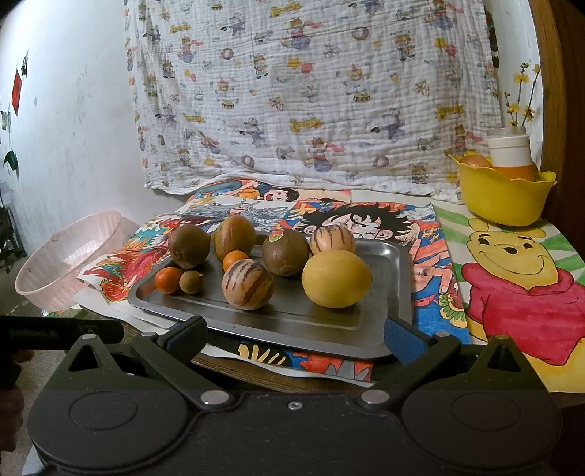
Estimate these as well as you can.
Looking at the striped round fruit at <249, 284>, how wide is it? Roughly is fine. Answer in a sentence.
From the image, the width of the striped round fruit at <249, 284> is estimated at 5 centimetres.
In this picture, how far from the camera is the metal tray? Roughly is fine. Answer in a sentence.
The distance from the camera to the metal tray is 28 centimetres.
Would you mind estimating how wide the stickered brown kiwi is? Roughly is fine. Tell me briefly.
Edge to edge, the stickered brown kiwi spans 6 centimetres.
Can you tell me whether the greenish-brown fruit at <235, 236> or the tiny brown fruit at <191, 281> is closer to the camera? Answer in a sentence.
Of the greenish-brown fruit at <235, 236> and the tiny brown fruit at <191, 281>, the camera is closer to the tiny brown fruit.
Which of these is closer to the viewer: the stickered brown kiwi or the yellow lemon? Answer in a sentence.
Between the stickered brown kiwi and the yellow lemon, the one closer to the camera is the yellow lemon.
